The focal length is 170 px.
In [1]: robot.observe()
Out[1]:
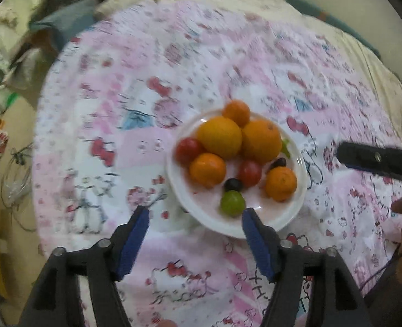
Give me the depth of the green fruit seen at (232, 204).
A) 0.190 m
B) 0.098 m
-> A
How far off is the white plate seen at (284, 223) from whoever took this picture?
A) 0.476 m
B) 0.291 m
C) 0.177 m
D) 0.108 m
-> C
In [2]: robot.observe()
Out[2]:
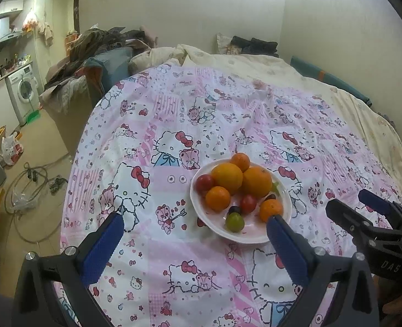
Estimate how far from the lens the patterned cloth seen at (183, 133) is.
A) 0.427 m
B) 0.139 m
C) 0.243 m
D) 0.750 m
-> A
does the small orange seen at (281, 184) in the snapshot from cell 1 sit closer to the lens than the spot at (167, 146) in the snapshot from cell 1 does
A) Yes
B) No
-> A
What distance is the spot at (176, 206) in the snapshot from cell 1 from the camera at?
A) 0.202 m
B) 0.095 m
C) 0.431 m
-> A
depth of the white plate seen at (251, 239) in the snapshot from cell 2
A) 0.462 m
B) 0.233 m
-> B
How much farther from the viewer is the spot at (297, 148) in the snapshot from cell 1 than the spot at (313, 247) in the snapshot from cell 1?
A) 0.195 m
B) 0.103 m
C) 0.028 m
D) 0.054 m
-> D
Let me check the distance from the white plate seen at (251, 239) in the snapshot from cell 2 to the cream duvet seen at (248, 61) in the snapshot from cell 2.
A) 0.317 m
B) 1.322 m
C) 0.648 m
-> B
